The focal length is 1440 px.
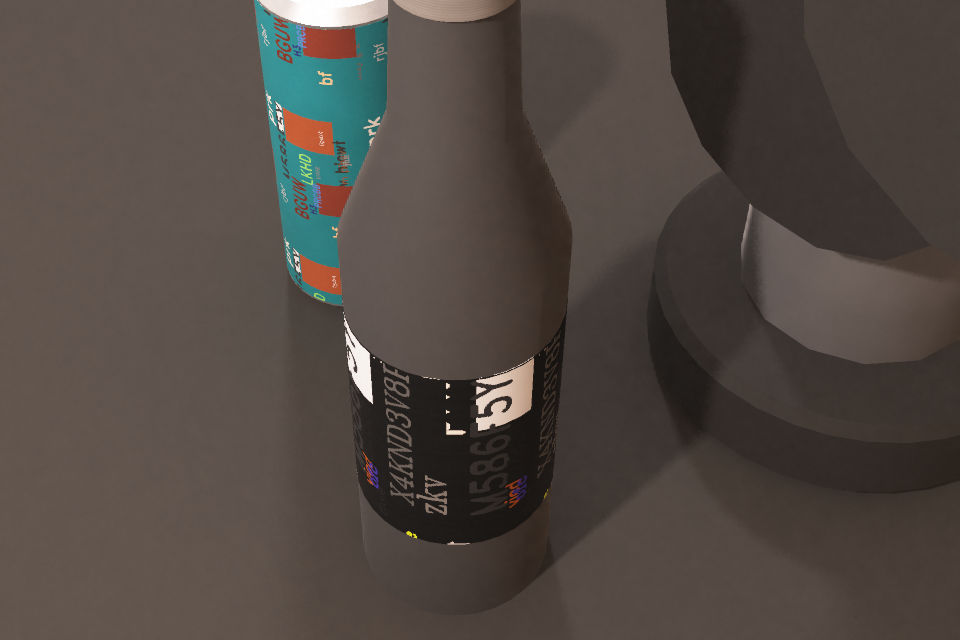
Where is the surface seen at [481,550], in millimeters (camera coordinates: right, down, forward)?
(0, 68, 425)

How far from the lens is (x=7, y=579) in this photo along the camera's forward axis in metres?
0.457

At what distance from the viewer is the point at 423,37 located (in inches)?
12.07

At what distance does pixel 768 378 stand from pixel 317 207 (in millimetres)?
163

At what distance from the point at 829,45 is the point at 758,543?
0.763 ft

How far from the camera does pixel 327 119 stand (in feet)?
1.525

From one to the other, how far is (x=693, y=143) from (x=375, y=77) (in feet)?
0.621

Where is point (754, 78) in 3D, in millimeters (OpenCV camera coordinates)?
(77, -68, 406)

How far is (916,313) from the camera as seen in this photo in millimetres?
458

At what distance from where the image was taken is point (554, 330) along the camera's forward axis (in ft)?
1.225

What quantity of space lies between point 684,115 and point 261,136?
17.9 centimetres

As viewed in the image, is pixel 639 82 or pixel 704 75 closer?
pixel 704 75

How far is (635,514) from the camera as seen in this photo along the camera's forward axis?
0.476 metres

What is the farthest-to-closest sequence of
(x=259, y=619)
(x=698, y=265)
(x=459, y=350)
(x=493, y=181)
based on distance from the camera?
1. (x=698, y=265)
2. (x=259, y=619)
3. (x=459, y=350)
4. (x=493, y=181)

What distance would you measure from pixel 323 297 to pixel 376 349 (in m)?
0.167

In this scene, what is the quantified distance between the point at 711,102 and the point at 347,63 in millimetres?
113

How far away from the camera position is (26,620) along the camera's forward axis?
44.7cm

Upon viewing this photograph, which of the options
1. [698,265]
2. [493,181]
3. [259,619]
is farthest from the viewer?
[698,265]

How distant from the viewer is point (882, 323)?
46.0 cm

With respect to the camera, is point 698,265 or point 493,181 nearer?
point 493,181

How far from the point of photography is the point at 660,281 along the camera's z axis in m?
0.503

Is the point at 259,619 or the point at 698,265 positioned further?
the point at 698,265

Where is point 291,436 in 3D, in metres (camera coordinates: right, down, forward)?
(-0.065, 0.040, 0.496)
